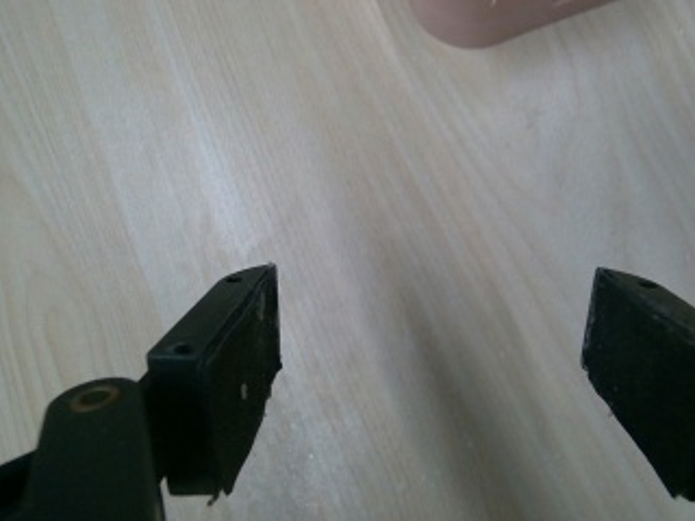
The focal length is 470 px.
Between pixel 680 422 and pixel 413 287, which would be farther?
pixel 413 287

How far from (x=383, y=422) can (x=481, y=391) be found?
3.1 centimetres

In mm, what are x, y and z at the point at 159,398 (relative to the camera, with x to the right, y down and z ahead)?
(-26, 19, 67)

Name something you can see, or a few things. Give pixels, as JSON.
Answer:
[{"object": "tray", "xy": [491, 18]}]

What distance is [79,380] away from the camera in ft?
0.536

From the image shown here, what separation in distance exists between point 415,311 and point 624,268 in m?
0.063

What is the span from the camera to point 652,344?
0.071 metres

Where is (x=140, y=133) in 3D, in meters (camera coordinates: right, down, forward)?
(-0.071, -0.044, 0.168)

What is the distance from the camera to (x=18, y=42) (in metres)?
0.180

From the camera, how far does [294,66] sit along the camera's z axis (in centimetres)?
15.9

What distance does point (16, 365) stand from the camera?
0.551 feet

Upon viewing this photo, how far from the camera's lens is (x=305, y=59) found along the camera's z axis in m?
0.158

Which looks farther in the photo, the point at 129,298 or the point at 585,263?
the point at 129,298

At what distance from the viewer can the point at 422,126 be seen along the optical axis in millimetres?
148

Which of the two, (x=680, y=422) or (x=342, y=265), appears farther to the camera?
(x=342, y=265)

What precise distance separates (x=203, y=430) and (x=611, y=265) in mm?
120

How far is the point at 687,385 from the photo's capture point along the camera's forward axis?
0.210ft

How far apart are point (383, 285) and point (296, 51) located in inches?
3.29
